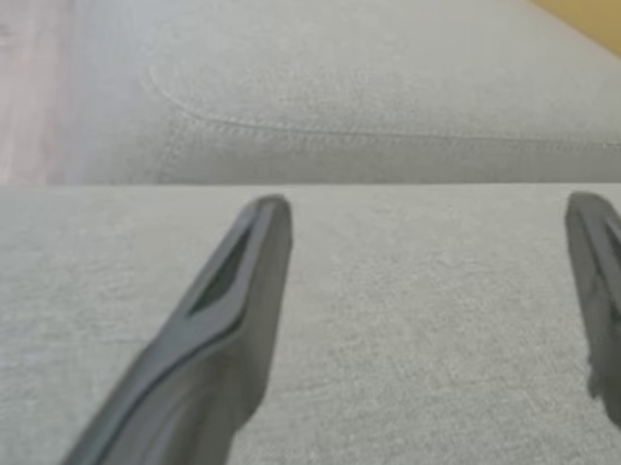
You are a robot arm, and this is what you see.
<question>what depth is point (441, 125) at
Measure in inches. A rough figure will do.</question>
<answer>about 20 in</answer>
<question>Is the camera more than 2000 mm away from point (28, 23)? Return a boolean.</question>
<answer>false</answer>
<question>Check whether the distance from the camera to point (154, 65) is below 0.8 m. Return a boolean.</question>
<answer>true</answer>
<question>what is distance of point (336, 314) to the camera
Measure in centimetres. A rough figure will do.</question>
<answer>about 23 cm</answer>
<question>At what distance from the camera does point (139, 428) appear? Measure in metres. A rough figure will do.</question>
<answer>about 0.07 m</answer>
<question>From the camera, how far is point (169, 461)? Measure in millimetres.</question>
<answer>about 71 mm</answer>
